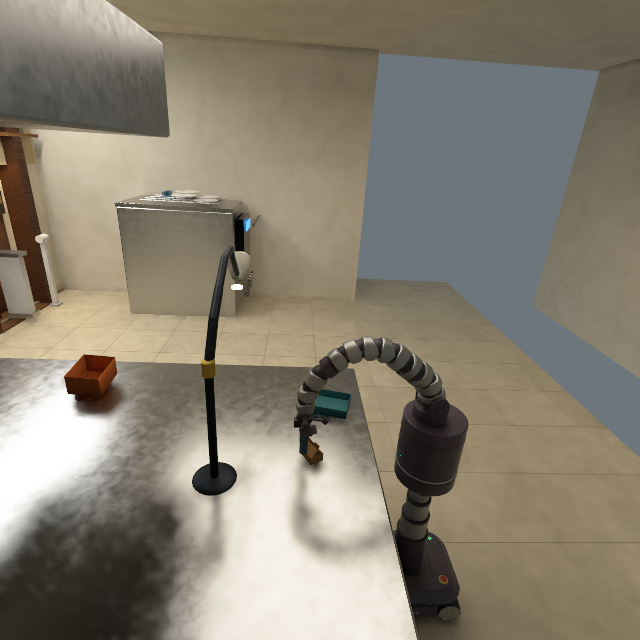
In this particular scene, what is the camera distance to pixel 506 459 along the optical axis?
10.685 ft

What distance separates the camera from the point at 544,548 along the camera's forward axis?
8.265ft

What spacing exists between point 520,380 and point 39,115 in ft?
15.37

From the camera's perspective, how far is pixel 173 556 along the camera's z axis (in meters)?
1.39

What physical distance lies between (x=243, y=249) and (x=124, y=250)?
153.0 centimetres

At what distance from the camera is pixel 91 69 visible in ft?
4.67

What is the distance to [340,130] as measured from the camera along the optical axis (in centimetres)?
553.6

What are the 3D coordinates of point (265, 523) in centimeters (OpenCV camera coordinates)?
(-21.0, 78.3, 152.9)

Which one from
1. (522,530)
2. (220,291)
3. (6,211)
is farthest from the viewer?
(6,211)

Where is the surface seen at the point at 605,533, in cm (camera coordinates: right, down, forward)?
(190.3, 142.3, 265.0)

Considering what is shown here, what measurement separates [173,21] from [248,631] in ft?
18.66

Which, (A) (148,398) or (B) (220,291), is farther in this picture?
(A) (148,398)

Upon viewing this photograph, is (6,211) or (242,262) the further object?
(6,211)

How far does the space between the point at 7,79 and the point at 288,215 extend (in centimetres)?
503.7

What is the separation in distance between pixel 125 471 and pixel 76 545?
353mm

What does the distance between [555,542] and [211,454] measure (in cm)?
234.3

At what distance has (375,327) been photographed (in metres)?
5.60

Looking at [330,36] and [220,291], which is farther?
[330,36]

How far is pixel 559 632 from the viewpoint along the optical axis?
2.07 m

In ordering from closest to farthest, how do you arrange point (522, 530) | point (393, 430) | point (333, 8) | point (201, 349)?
point (522, 530) → point (393, 430) → point (333, 8) → point (201, 349)

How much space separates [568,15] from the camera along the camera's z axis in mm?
3617

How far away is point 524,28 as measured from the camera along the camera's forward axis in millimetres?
4036

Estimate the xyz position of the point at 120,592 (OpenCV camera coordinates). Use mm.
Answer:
(-635, 867, 1265)
